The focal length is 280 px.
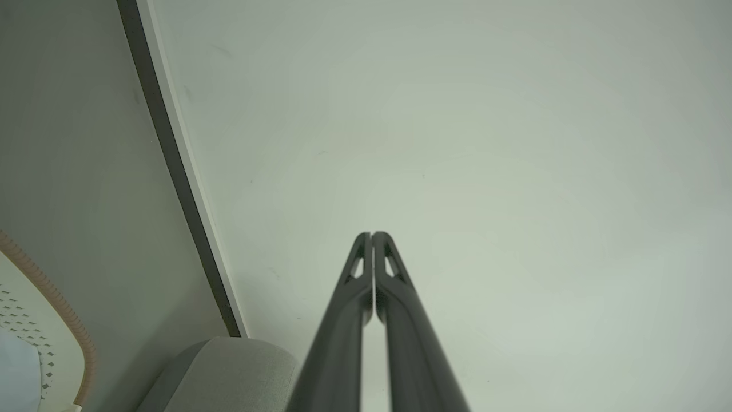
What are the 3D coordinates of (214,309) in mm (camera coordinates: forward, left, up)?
(878, 488, -290)

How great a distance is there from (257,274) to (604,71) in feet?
3.161

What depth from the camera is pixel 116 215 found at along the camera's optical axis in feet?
1.737

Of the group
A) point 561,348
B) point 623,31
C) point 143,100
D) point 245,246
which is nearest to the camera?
point 623,31

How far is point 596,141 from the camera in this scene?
1.949 ft

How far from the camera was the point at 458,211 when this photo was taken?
698 mm

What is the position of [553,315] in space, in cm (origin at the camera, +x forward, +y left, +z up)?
(85.7, -57.7, -30.2)

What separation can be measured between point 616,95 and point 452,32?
36.1 cm

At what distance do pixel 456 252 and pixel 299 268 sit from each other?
17.45 inches

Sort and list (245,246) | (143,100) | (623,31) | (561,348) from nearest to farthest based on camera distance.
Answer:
(623,31) → (143,100) → (245,246) → (561,348)

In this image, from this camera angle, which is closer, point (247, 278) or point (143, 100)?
point (143, 100)

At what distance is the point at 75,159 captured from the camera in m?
0.447

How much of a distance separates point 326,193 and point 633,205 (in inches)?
29.59

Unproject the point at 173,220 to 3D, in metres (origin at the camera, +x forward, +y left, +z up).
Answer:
(0.690, 0.489, -0.006)

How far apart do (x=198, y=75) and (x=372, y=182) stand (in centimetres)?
43.2

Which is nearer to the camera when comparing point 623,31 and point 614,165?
point 623,31

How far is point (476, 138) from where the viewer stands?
1.991ft

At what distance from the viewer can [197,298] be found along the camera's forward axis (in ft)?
2.596

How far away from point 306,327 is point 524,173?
2.610 feet

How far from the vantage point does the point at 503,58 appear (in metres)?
0.529

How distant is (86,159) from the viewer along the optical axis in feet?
1.529

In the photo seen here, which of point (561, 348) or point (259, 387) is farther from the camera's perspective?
point (561, 348)

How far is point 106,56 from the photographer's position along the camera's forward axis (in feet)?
1.609
